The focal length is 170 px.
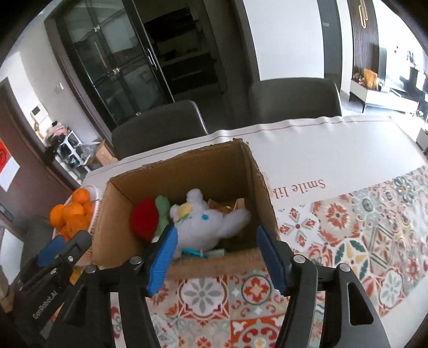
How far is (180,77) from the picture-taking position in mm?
2586

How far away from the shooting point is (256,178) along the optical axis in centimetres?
19.6

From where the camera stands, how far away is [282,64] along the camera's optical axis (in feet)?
3.101

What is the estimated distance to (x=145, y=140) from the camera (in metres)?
0.543

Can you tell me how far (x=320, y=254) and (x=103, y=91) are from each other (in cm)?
181.5

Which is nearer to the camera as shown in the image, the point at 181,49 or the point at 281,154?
the point at 281,154

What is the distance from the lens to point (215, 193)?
0.301 metres

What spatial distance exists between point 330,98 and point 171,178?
0.623 meters

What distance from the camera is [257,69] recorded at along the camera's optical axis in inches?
39.06

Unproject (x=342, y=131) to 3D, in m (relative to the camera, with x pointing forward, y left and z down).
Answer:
(0.392, -0.404, -0.169)

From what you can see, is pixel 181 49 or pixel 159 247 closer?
pixel 159 247

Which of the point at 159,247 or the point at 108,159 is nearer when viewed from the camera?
the point at 159,247

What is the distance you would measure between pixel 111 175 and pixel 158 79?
101.7cm

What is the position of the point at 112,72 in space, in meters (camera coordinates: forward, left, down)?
(0.973, 0.910, -0.980)

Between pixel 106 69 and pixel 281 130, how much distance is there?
4.970ft

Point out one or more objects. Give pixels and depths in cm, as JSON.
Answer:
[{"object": "open cardboard box", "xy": [123, 209], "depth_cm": 26.5}, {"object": "table", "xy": [334, 142], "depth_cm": 37.4}]

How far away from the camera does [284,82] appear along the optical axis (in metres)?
0.460

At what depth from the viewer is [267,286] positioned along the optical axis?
22.6 cm
